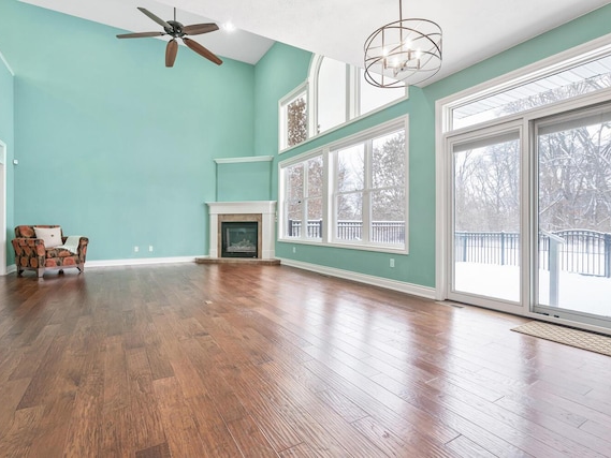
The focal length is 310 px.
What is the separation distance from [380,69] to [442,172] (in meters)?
1.48

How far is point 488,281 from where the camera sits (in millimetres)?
3644

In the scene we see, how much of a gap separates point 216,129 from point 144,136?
1840mm

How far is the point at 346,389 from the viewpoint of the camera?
1.75 m

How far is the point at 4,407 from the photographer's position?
58.0 inches

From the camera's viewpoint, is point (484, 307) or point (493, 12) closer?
point (493, 12)

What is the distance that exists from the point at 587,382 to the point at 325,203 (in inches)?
182

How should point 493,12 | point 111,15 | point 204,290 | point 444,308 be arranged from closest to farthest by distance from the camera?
point 493,12, point 444,308, point 204,290, point 111,15

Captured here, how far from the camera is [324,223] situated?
6139 mm

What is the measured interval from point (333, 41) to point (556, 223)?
2872 mm

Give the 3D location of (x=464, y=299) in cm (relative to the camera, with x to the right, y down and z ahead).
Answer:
(188, 84, 380)

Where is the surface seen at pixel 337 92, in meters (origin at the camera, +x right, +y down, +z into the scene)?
(0.59, -2.56, 5.93)

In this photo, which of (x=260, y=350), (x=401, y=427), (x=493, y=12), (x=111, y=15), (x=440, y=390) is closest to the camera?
(x=401, y=427)

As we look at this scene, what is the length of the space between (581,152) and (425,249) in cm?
181

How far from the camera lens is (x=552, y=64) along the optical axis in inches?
119

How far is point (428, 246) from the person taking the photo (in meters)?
4.12

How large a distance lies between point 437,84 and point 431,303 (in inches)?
107

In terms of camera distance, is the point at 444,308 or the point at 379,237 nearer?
the point at 444,308

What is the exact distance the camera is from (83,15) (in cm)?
677

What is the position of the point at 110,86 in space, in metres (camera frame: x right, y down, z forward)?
(-4.52, -3.30, 7.10)

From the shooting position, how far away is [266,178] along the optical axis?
823 cm

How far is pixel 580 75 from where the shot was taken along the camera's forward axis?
9.59 feet

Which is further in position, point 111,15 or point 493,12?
point 111,15
